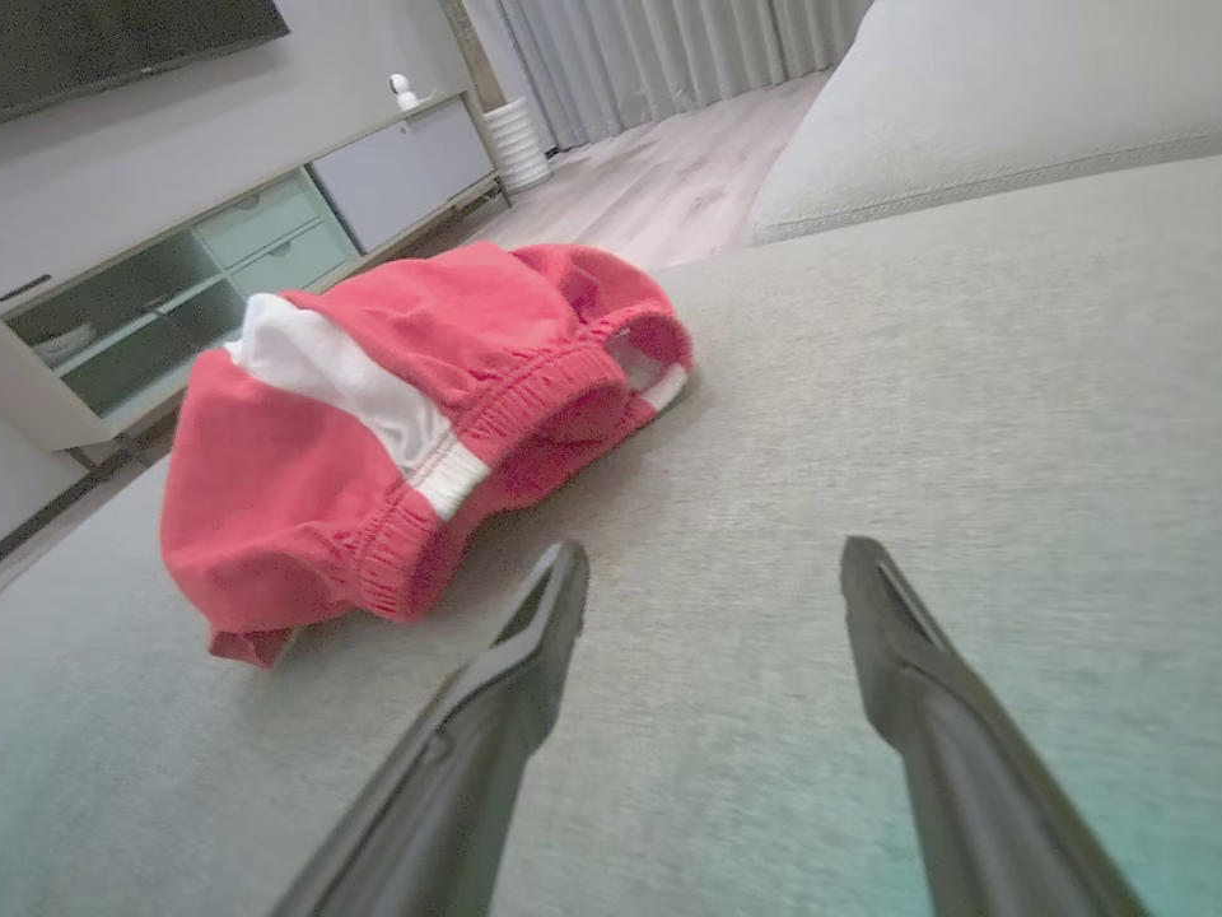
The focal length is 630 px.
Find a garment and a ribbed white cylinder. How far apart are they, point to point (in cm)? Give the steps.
Garment: at (410, 399), depth: about 18.4 cm
Ribbed white cylinder: at (523, 167), depth: about 303.5 cm
Difference across the image: about 182.8 cm
Depth difference = 303.5 - 18.4 = 285.1 cm
Straight-line distance = sqrt(difference across the image^2 + depth difference^2) = sqrt(182.8^2 + 285.1^2) = 338.7 cm
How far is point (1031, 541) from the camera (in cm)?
15.0
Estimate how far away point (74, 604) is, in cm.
32.8
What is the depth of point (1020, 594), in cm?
14.2
